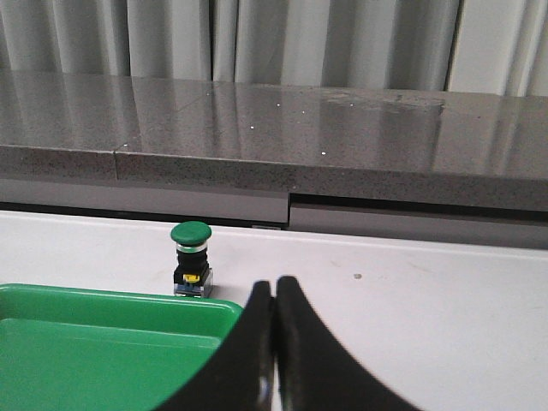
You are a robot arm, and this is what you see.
Q: Which way is the green tray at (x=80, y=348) from the gripper, left or right?
A: Left
Q: In this picture, the green button is left of the gripper or right?
A: Left
Q: Looking at the wrist feed, should the fingers be moved up or down to point at the green tray?
A: Down
Q: i need the depth for the green button
A: 0.395 m
Q: how far forward must the claw go to be level with the green tray
A: 0.192 m
